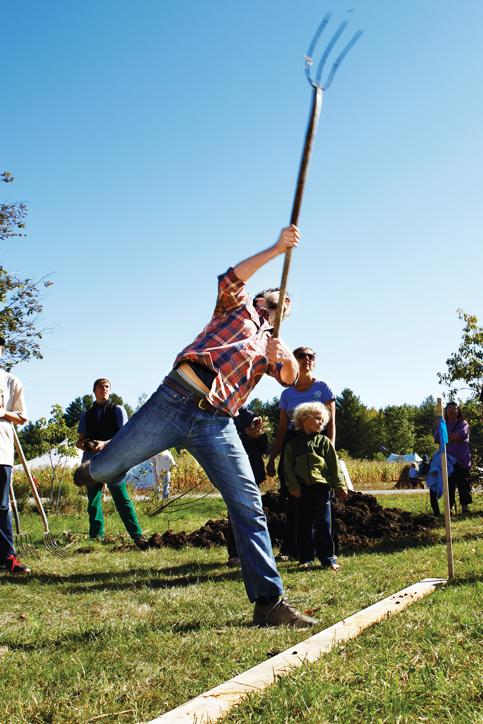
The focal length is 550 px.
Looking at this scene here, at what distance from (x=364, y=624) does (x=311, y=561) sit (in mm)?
2442

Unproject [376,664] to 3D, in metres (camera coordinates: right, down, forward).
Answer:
(0.59, 1.32, 2.38)

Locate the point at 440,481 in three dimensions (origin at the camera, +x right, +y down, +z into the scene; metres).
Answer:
(3.08, 1.84, 8.43)

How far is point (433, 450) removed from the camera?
4831cm

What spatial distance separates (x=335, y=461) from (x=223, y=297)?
8.67 ft

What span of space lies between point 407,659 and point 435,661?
127 mm

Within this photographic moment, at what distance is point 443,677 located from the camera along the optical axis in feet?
7.39

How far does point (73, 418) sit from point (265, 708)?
73993 mm

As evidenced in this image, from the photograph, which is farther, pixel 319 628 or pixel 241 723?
pixel 319 628

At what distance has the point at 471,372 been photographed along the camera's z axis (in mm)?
12734

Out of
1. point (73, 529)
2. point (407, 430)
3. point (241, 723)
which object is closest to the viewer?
point (241, 723)

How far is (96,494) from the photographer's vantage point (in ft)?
23.8

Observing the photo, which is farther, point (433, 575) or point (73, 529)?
point (73, 529)

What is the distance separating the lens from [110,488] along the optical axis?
6578 millimetres

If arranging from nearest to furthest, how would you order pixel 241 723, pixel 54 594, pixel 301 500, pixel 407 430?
pixel 241 723, pixel 54 594, pixel 301 500, pixel 407 430

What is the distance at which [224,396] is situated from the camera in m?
3.08

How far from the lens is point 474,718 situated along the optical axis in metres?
1.93

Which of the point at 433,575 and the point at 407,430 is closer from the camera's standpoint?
the point at 433,575

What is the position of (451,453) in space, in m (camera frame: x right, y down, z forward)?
(3.63, 1.57, 9.43)

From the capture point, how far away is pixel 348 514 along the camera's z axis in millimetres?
7555

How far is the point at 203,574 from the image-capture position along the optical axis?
4992 mm

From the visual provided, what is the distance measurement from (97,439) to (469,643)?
5.38 meters

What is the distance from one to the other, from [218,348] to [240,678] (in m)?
1.63
